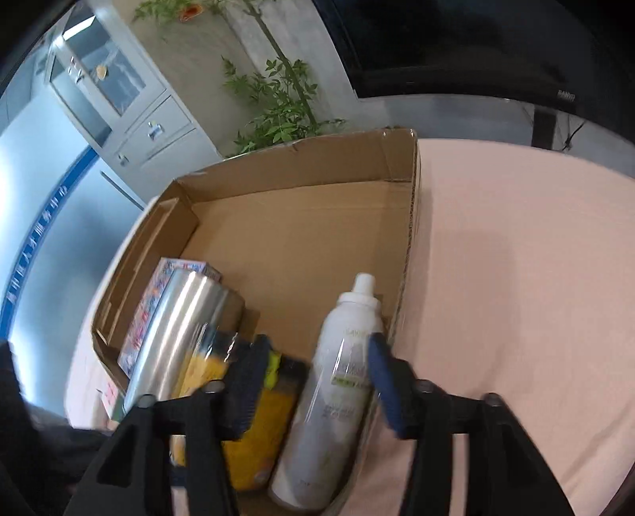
the depth at the spot at (260, 357)? [cm] No need to be exact. Write numbers in words.

Ten centimetres

camera to the spot at (242, 89) distance pls
[cm] No need to be exact. Write numbers in words.

Sixty-five centimetres

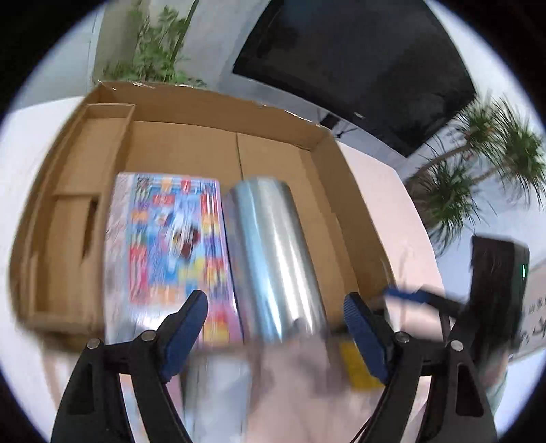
the depth at the spot at (402, 103)? [cm] No need to be exact. Write numbers in words.

Sixty-seven centimetres

camera to the spot at (401, 160) distance pls
[cm] No need to be exact. Write numbers in words.

One hundred twenty-seven centimetres

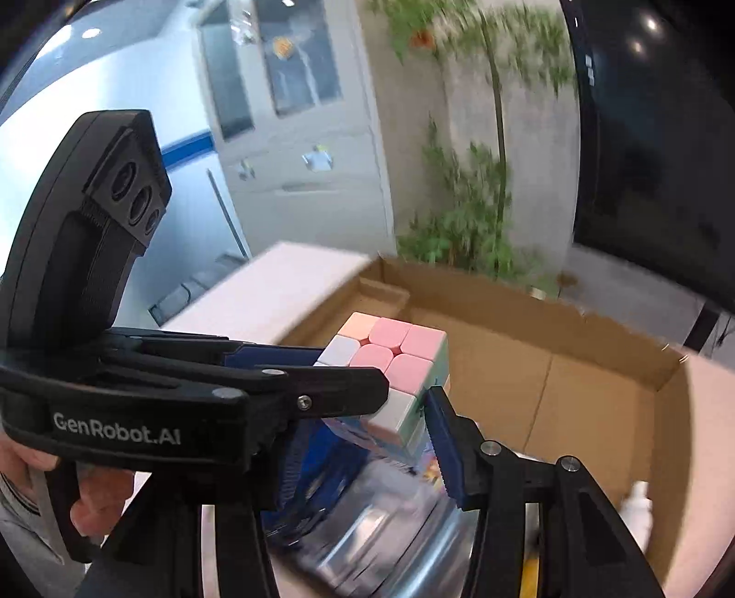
the depth at the spot at (368, 123)? [cm] No need to be exact. Write numbers in words.

Fifty-two centimetres

camera to the spot at (404, 94) distance pls
[cm] No need to be exact. Write numbers in words.

Fifty-three centimetres

